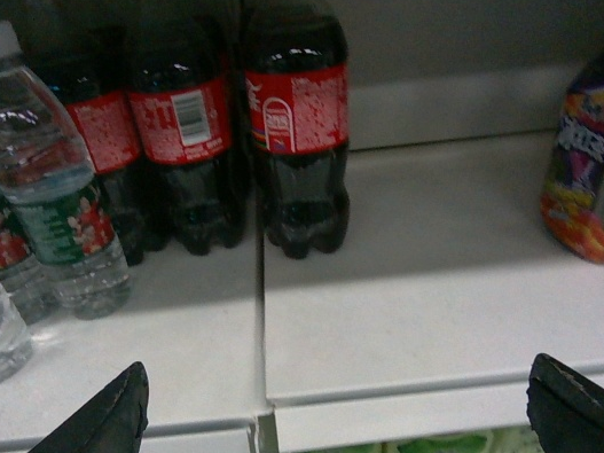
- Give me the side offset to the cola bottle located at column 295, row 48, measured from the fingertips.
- left: 0.011 meters
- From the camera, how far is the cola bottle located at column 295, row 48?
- 0.317 meters
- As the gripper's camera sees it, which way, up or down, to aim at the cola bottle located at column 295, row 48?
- up
